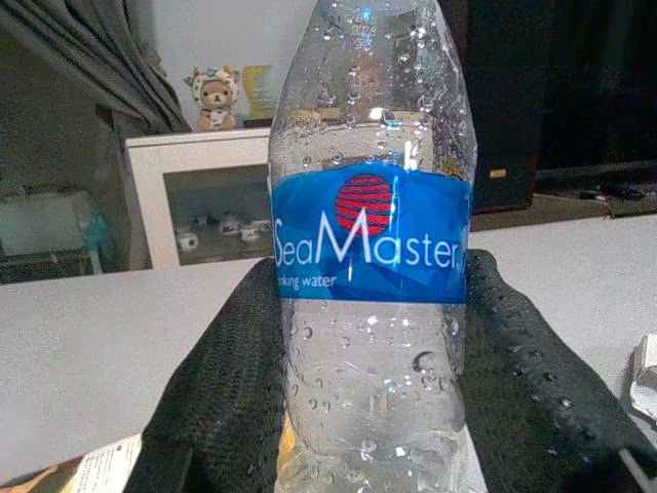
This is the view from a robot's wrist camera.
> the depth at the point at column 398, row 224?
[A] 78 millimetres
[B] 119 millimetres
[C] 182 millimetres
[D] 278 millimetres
A
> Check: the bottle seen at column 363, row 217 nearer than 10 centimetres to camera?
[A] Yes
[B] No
A
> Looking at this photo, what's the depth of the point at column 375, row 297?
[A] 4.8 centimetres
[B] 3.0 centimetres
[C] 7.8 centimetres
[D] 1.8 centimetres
C
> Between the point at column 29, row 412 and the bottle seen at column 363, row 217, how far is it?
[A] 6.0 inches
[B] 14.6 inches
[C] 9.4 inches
B
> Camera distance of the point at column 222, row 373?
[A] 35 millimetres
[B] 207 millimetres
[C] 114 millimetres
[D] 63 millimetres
D
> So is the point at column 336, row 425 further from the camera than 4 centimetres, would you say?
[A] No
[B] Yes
B
